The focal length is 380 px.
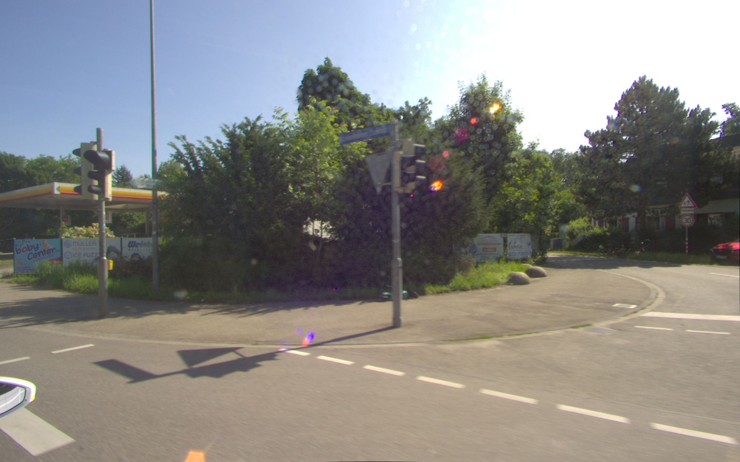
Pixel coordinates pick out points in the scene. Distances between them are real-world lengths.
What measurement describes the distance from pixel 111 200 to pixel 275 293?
4139 millimetres

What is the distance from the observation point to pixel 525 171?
1894 centimetres

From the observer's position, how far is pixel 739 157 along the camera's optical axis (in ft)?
71.2

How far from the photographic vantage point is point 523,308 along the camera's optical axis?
814 centimetres

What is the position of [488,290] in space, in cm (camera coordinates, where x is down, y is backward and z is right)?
(145, -1096, 343)

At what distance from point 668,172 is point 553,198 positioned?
8.62 metres

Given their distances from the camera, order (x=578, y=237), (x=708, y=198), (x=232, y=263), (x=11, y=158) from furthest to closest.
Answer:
1. (x=11, y=158)
2. (x=578, y=237)
3. (x=708, y=198)
4. (x=232, y=263)

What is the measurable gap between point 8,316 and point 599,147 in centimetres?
3081

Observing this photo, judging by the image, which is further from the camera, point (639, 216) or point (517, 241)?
point (639, 216)

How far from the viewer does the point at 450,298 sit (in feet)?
31.9

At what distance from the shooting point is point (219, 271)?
10711 mm

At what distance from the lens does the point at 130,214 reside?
55.4 meters

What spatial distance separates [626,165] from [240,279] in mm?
24375

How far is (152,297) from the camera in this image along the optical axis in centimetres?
985

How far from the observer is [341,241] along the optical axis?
42.3ft

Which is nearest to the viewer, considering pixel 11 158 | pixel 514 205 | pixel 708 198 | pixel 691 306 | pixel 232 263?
pixel 691 306

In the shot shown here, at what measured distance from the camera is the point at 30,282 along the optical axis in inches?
514

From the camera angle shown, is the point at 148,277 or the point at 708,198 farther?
the point at 708,198

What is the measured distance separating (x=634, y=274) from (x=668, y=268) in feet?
10.0

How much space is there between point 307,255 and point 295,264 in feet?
2.46

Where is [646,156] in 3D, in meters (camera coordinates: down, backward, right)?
(-4.89, -23.51, 17.17)

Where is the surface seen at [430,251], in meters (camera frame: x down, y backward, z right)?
(0.42, -12.64, 2.00)

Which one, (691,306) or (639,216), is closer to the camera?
(691,306)
